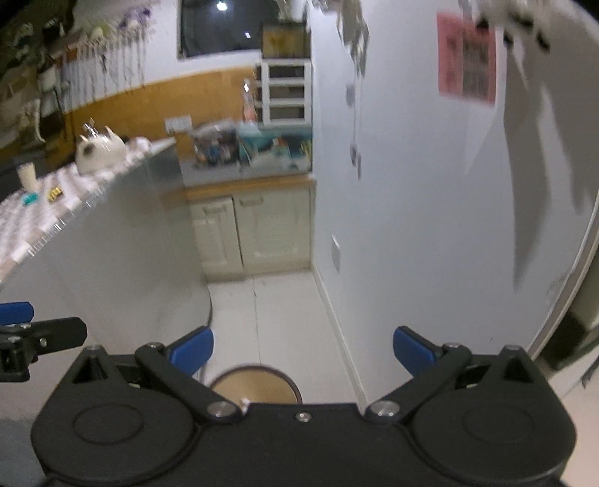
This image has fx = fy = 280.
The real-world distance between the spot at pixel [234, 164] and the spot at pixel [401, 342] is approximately 132.2 cm.
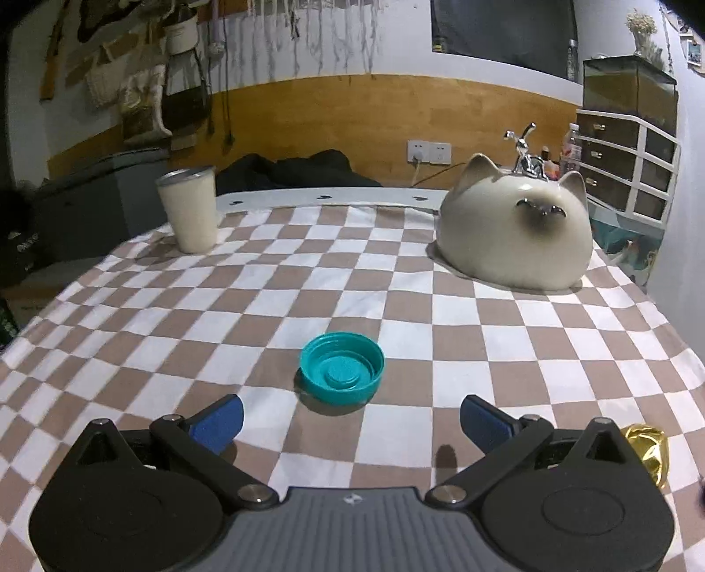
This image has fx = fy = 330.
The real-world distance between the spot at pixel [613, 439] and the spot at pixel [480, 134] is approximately 127.5 cm.
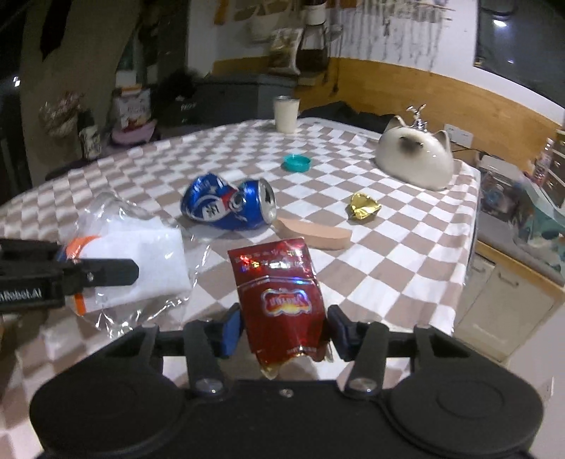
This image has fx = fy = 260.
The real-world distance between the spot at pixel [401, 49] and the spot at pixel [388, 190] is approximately 125.6 cm.
